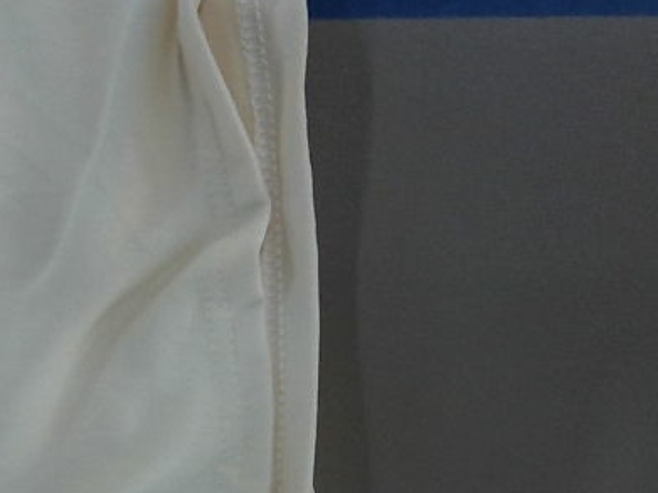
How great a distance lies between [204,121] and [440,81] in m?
0.07

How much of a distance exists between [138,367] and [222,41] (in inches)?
4.12

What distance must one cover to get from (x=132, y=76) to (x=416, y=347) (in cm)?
12.2

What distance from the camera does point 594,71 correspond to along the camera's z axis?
0.752ft

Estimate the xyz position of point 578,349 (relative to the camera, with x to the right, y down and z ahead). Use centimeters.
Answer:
(7.3, 3.0, 23.1)

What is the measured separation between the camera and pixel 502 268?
233 millimetres

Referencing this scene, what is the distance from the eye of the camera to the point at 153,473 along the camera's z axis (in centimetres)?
24.0

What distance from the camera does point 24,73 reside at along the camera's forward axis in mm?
249

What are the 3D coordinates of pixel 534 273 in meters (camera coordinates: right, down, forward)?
(0.060, 0.008, 0.232)

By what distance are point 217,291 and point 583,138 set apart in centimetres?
11.8

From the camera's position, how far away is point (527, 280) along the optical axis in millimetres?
232

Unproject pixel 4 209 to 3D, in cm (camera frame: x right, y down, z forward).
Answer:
(-10.6, -1.2, 25.0)

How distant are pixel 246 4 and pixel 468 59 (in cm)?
6.8

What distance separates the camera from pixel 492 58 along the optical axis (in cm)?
23.2

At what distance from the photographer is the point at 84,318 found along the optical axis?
244mm

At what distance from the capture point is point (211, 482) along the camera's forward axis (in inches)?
9.39

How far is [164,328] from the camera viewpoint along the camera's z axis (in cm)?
24.2
